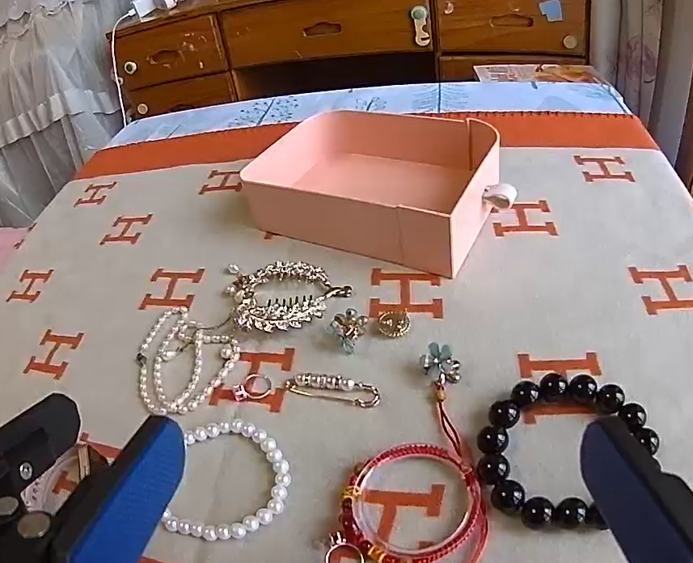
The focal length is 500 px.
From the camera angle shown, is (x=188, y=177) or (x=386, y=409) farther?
(x=188, y=177)

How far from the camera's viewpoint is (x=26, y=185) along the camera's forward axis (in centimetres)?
135.1

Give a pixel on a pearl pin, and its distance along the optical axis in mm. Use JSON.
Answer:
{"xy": [337, 388], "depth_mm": 264}

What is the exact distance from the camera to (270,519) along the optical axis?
0.700ft

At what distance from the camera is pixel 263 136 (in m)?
0.516

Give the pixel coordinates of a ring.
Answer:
(345, 559)

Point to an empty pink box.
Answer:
(373, 190)

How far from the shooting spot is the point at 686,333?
242mm

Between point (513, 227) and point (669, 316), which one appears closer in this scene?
point (669, 316)

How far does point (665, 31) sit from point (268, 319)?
98.1cm

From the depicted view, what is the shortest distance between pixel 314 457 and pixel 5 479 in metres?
0.161

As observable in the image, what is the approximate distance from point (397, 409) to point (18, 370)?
0.288 m

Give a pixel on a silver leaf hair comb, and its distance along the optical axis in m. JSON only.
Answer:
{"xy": [285, 295], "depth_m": 0.327}

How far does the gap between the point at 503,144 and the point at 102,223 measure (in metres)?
0.393

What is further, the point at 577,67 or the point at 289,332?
the point at 577,67

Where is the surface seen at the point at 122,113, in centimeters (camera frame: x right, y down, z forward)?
(-66.9, -49.0, 129.7)

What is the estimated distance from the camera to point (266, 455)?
0.236 metres

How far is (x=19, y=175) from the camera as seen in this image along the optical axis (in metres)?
1.327

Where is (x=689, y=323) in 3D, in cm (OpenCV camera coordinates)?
(20.7, 2.6, 24.7)

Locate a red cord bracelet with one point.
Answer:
(414, 497)

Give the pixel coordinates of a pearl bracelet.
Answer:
[232, 481]

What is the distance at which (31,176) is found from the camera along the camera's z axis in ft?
4.344

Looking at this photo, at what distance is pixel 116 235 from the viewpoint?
16.72 inches
